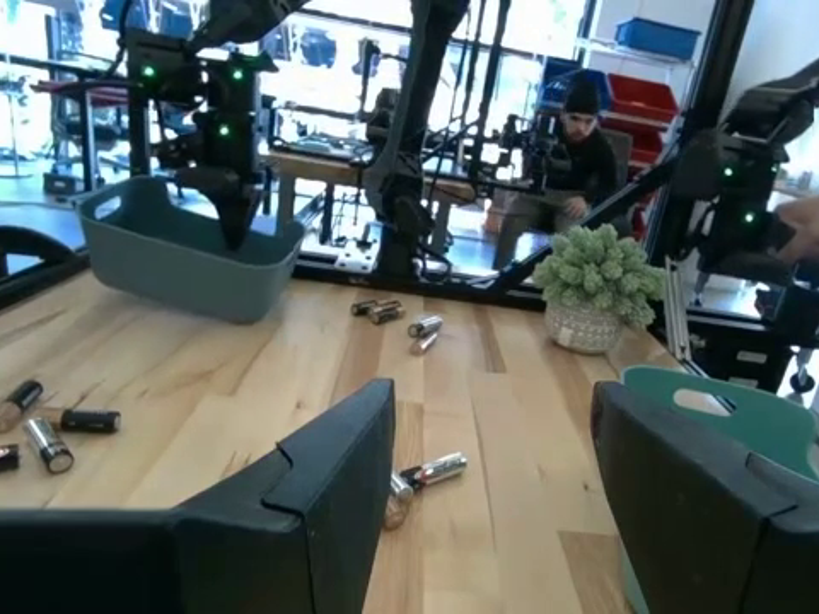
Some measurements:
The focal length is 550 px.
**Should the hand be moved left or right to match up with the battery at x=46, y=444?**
Left

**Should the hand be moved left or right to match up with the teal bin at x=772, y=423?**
Right

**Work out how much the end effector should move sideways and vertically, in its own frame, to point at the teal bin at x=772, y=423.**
Right by 182mm / down by 119mm

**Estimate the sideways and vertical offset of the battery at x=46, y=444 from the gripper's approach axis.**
Left by 237mm / down by 120mm

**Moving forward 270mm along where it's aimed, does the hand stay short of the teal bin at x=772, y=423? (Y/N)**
N

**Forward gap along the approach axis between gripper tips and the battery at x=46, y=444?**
Around 167mm

